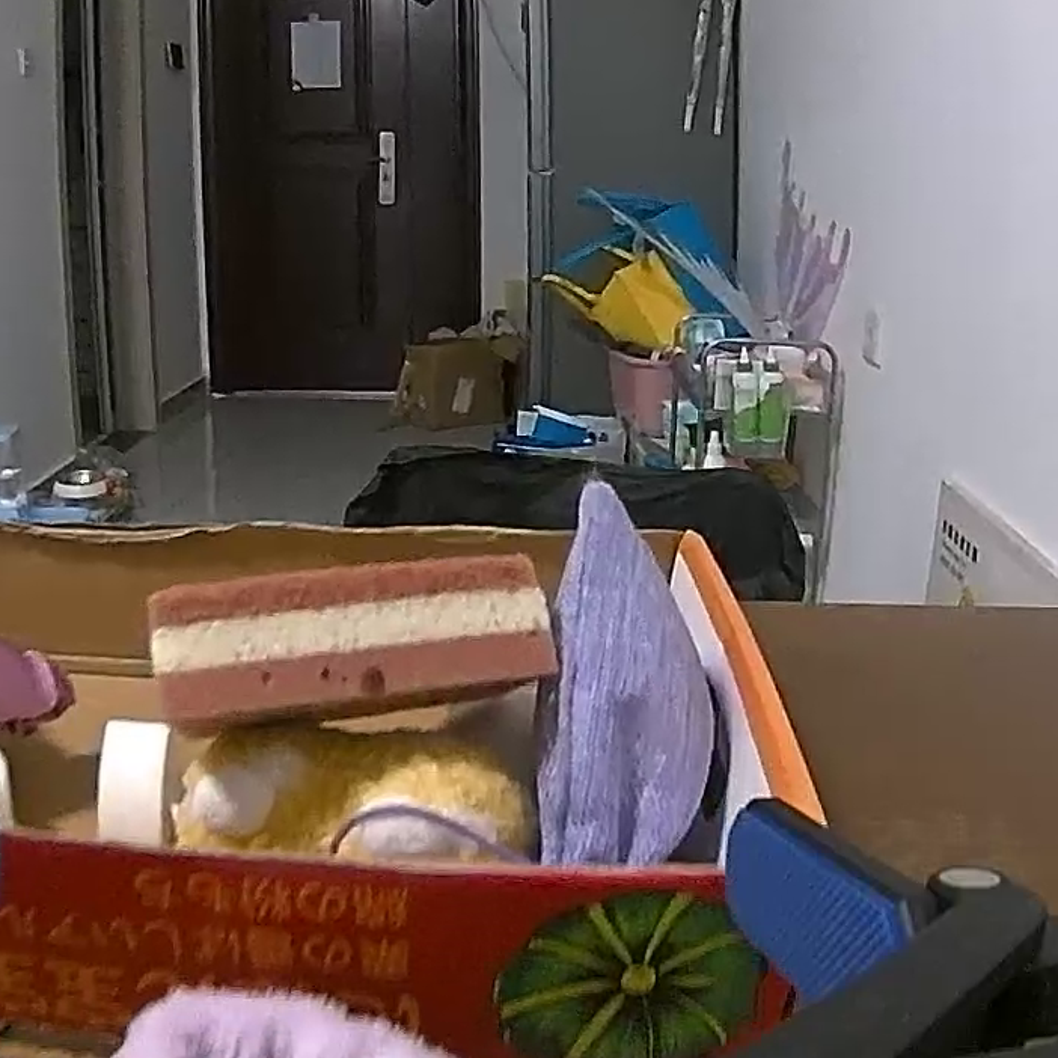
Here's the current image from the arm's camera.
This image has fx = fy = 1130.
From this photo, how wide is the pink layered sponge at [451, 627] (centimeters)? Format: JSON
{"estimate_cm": 3.6}
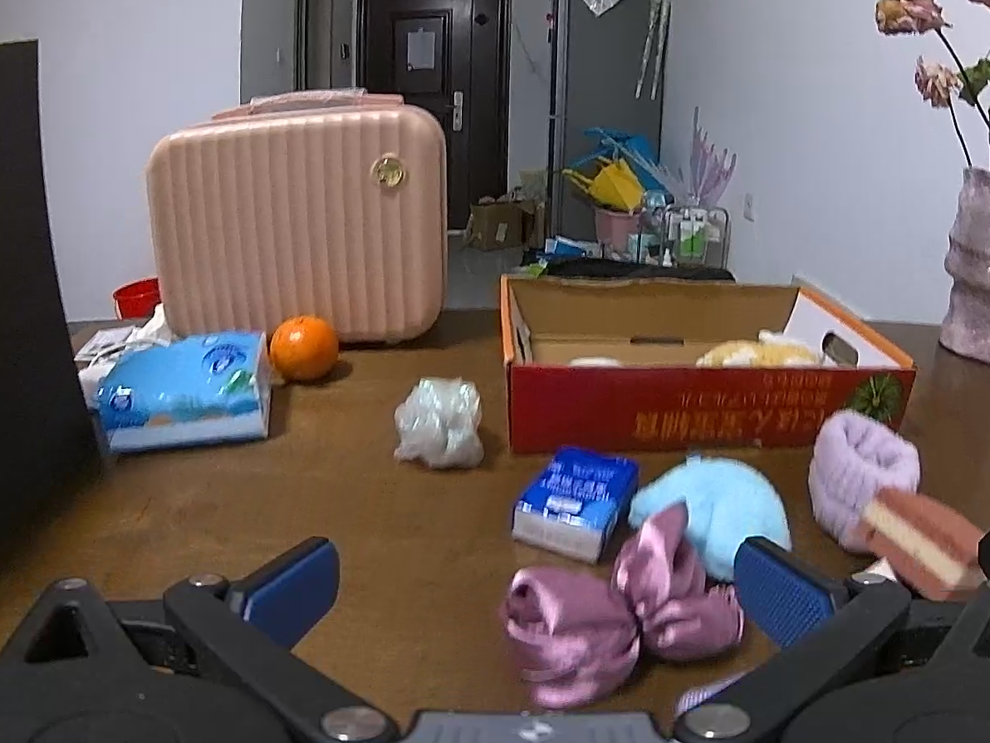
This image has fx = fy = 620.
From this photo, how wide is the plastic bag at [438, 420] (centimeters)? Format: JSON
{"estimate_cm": 5.6}
